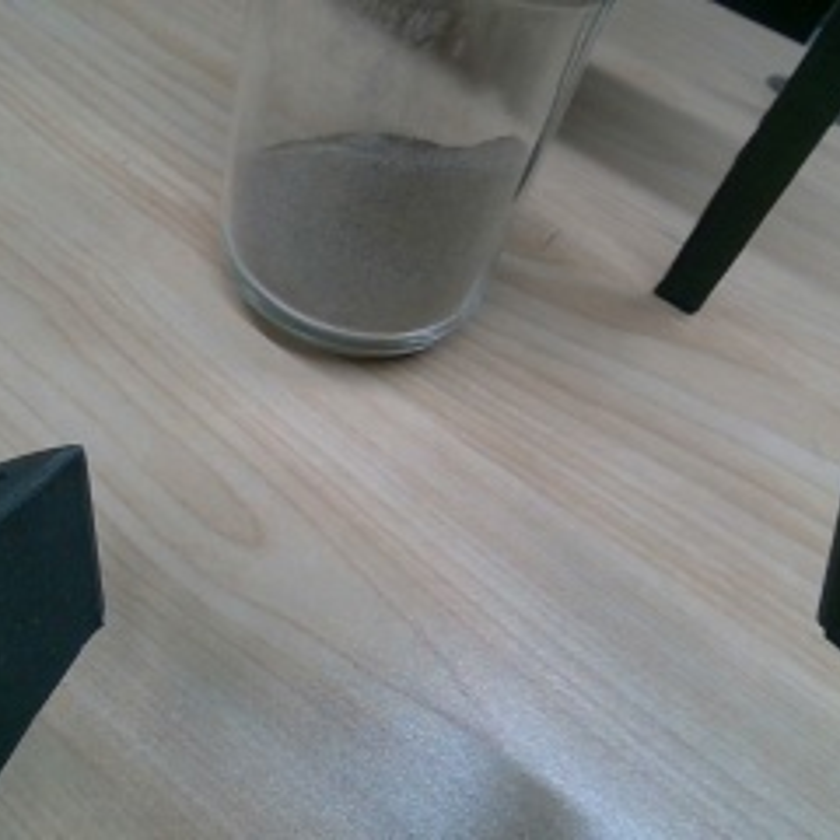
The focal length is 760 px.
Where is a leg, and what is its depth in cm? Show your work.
Location: (771, 159)
Edge pixels: (758, 127), (807, 160)
Size in the image = √((807 - 758)² + (160 - 127)²) = 59 px
Real size ≈ 1.2 cm
Depth = focal length × real size / size in the image = 760 × 1.2 / 59 = 15.5 cm
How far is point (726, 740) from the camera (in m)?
0.120
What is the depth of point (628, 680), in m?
0.123
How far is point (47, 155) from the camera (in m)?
0.170
